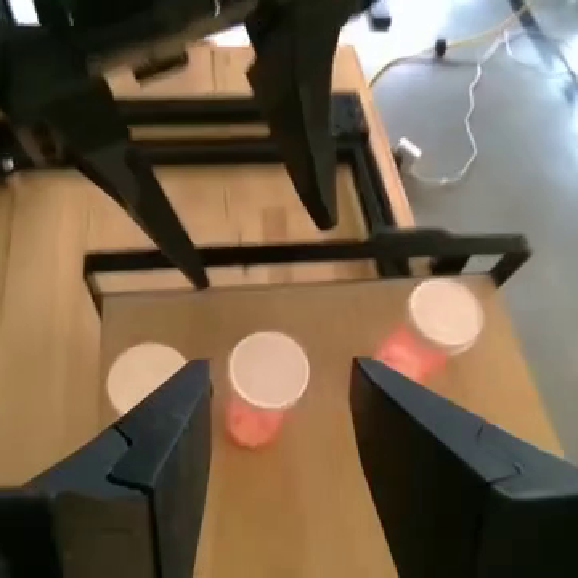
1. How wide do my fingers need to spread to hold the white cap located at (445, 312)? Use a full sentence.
Measured across, the white cap located at (445, 312) comes to 1.1 in.
